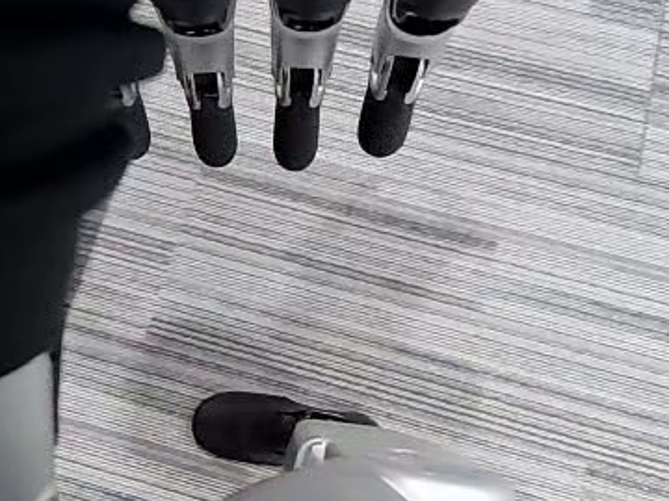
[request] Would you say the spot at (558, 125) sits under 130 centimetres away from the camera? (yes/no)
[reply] yes
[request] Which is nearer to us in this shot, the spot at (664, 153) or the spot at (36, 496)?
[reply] the spot at (36, 496)
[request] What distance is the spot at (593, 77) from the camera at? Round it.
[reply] 72 centimetres
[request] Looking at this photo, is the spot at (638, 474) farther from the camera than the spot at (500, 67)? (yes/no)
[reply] no
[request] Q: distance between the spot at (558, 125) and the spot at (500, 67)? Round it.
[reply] 9 centimetres
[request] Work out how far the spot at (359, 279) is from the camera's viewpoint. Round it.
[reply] 62 centimetres
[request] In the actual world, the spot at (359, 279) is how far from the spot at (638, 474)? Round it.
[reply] 33 centimetres
